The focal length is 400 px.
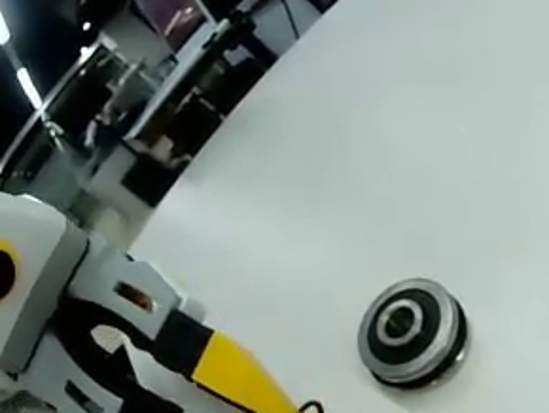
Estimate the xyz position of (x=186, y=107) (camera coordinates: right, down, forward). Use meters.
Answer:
(-0.847, -0.958, 3.697)

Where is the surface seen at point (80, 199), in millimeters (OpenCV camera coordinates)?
(-2511, -148, 4762)

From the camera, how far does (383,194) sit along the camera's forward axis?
0.228 meters

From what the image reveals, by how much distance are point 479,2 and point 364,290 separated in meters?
0.307

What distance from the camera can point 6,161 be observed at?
14.757 feet

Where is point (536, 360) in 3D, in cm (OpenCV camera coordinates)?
(8.9, 5.1, 10.7)

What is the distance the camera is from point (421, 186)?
0.210 meters

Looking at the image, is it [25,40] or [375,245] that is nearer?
[375,245]

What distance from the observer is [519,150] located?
172mm

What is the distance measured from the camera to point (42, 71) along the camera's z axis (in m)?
4.299

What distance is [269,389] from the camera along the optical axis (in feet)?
0.424

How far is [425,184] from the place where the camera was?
0.208 metres

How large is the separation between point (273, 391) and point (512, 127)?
0.582 ft

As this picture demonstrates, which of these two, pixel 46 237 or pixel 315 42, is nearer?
pixel 46 237

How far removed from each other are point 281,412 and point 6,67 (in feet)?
16.334

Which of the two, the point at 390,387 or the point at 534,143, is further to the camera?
the point at 534,143

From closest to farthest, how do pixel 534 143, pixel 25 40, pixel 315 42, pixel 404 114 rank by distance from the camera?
pixel 534 143
pixel 404 114
pixel 315 42
pixel 25 40

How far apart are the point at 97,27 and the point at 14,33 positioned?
135.2 centimetres

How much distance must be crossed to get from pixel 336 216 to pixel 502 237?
4.47 inches

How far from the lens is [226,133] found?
0.578m

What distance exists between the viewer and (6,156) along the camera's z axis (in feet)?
14.720

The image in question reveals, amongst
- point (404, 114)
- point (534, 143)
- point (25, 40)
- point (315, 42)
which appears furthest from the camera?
point (25, 40)

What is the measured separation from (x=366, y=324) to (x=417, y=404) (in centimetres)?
3.8
